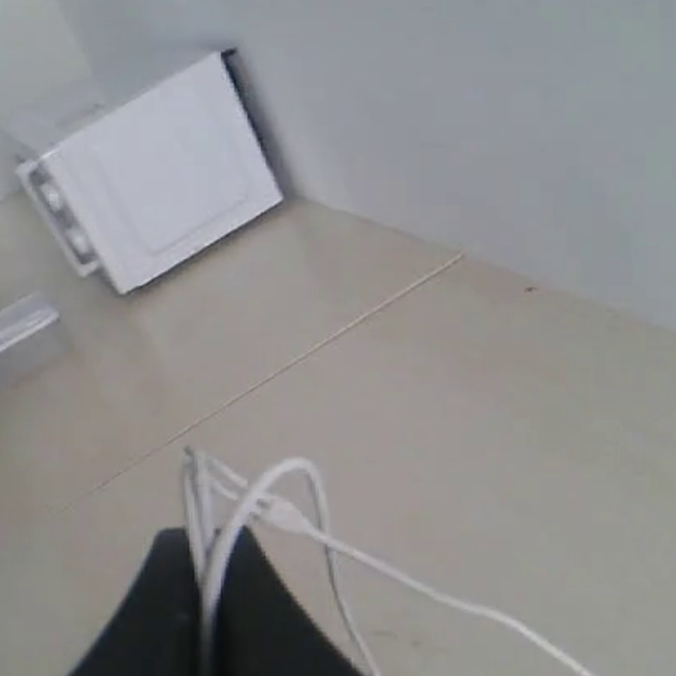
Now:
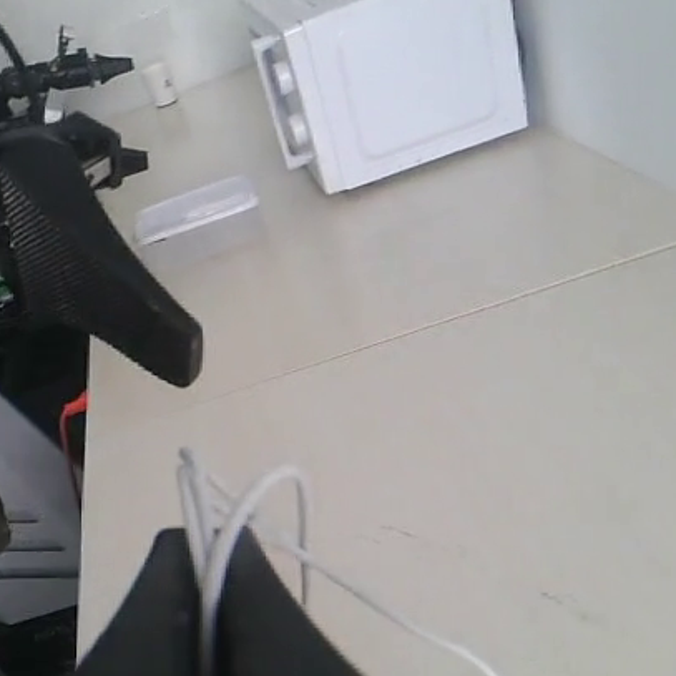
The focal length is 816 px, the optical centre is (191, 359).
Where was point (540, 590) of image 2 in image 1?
[373, 626]
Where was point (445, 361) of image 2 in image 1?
[254, 428]
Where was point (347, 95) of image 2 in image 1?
[117, 201]
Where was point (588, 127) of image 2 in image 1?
[331, 190]
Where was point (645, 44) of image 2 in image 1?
[352, 115]
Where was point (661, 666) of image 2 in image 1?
[486, 668]
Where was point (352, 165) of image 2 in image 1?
[138, 263]
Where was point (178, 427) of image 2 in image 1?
[18, 558]
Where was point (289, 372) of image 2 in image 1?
[117, 474]
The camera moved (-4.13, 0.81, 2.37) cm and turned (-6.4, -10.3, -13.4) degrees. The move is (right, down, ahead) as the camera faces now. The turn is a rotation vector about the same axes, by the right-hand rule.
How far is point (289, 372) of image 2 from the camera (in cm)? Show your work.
Same point in image 1: (117, 474)
Lens distortion: small
Corrected for the turn = (117, 474) rotated by (6.4, 10.3, 13.4) degrees = (249, 380)
Shift in x = 249 - 289 = -40 px
Pixels from centre = 249 - 191 = 58 px
Depth = (focal length * move right - pixels from centre * move ahead) / shift = (816 * (-4.13) - 58 * 2.37) / (-40) = (-3370.08 - 137.46) / (-40) = -3507.54 / (-40) = 87.7 cm
